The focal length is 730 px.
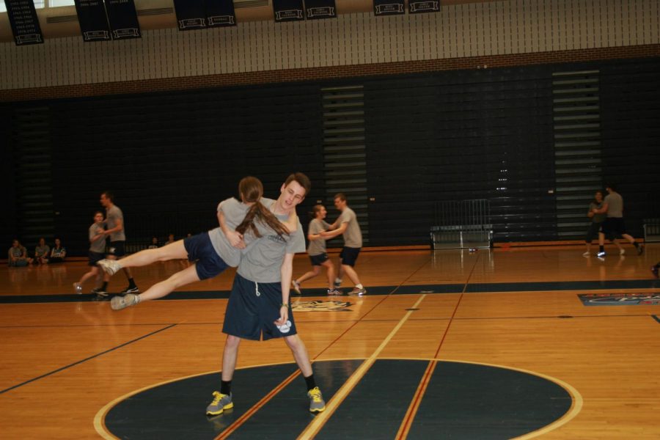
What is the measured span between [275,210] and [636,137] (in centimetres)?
1929

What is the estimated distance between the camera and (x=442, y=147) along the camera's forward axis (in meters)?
22.9

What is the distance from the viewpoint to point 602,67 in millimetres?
21922

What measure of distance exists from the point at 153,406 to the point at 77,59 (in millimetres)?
21412

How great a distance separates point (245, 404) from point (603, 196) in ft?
60.0

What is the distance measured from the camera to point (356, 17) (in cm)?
2291

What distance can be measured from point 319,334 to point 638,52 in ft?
56.8

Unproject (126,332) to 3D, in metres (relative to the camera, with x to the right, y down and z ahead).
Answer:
(-2.58, 1.43, 9.30)

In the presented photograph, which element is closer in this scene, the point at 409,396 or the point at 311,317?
the point at 409,396

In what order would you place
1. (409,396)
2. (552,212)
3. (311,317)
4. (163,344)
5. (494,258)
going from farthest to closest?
(552,212), (494,258), (311,317), (163,344), (409,396)

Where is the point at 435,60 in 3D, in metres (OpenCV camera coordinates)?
(3.29, -4.96, 22.83)

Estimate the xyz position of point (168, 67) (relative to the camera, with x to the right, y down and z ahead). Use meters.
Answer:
(-5.30, -5.01, 24.08)

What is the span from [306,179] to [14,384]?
136 inches

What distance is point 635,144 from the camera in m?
21.8

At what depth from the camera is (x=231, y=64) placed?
23.8 meters

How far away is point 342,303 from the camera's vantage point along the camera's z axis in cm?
1127

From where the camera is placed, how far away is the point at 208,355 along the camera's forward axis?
7547 millimetres

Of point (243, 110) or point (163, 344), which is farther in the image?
point (243, 110)

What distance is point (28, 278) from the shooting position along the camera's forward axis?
18.6 m

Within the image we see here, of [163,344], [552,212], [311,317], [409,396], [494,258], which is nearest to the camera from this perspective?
[409,396]

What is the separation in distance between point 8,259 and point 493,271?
16.8 metres

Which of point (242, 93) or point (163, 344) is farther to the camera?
point (242, 93)

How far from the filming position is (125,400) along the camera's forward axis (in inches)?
225
